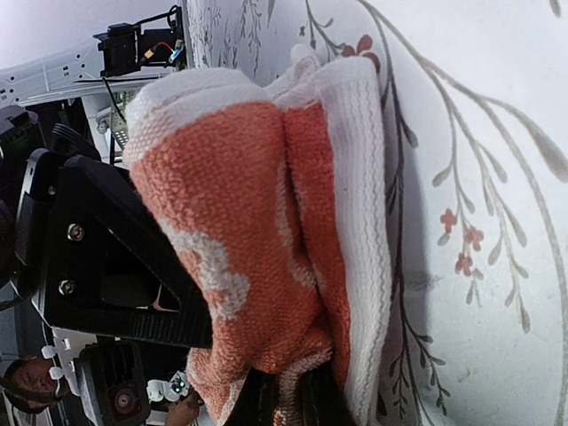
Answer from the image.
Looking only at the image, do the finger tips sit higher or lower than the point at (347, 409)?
higher
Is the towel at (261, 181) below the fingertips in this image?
no
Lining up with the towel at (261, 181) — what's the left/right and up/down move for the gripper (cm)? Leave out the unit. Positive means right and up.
-0.7, 6.5
